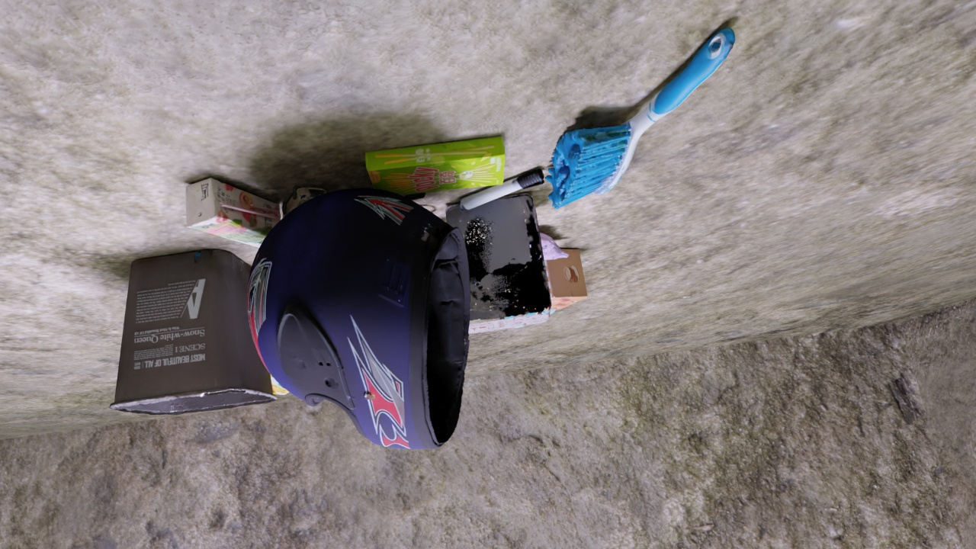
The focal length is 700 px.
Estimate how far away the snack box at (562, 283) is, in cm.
128.0
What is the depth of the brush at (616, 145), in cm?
75.7
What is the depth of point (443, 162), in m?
0.80
